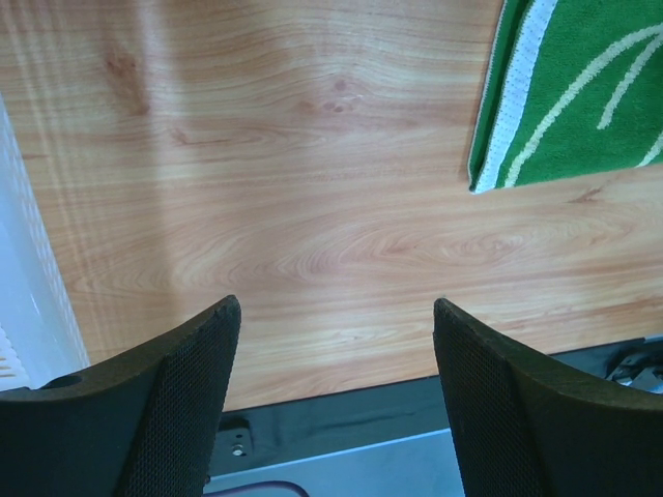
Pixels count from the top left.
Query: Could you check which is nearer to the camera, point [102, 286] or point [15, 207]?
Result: point [15, 207]
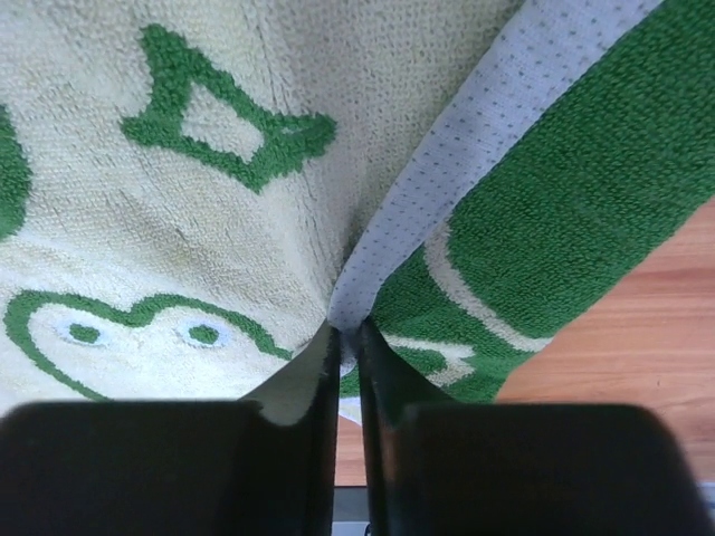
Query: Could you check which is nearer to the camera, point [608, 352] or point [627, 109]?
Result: point [627, 109]
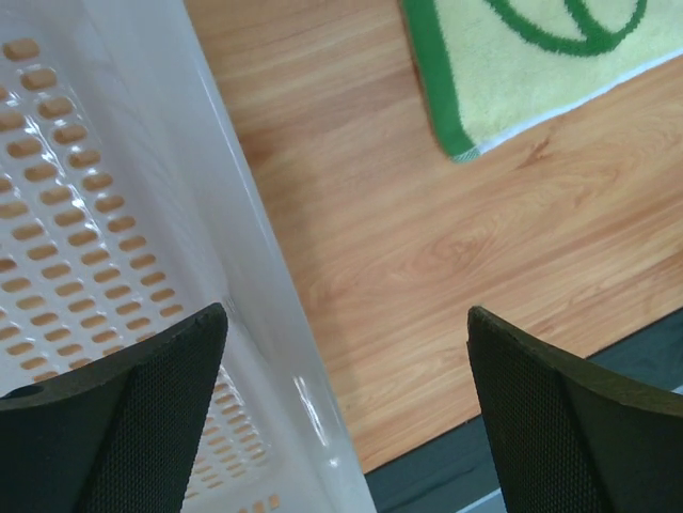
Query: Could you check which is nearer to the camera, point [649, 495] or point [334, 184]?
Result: point [649, 495]
